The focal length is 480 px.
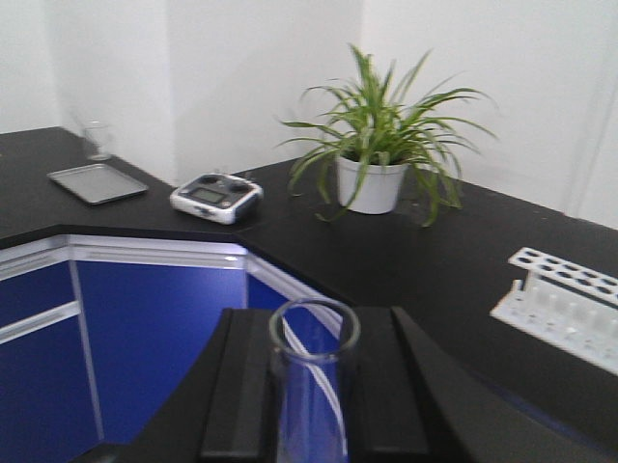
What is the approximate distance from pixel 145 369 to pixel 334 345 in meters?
1.207

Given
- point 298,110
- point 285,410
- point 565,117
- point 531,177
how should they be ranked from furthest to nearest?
1. point 298,110
2. point 531,177
3. point 565,117
4. point 285,410

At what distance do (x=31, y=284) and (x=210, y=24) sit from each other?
698 millimetres

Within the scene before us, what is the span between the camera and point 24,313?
40.47 inches

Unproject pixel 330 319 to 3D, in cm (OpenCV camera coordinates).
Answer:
(0.5, 2.4, 11.1)

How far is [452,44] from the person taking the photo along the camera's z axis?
1.329m

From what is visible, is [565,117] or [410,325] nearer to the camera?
[410,325]

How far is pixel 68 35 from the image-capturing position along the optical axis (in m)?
1.394

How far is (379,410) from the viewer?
0.087 m

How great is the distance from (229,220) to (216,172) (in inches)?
7.21

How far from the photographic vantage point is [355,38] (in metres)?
1.511

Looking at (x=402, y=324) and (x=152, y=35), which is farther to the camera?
(x=152, y=35)

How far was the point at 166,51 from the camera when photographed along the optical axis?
106.4 cm

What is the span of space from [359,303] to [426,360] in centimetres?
72.1

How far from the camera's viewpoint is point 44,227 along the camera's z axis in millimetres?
969

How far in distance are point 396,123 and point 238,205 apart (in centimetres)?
43.0

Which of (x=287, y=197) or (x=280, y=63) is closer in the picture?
(x=287, y=197)

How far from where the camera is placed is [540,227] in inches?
45.06

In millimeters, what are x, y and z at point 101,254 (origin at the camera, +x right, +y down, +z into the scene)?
(-449, 79, 1044)

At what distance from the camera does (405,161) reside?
1.097 meters

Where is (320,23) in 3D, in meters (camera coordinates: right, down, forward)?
(0.032, -0.560, 1.379)

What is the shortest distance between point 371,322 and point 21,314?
112.0cm

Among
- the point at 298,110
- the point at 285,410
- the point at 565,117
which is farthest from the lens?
the point at 298,110
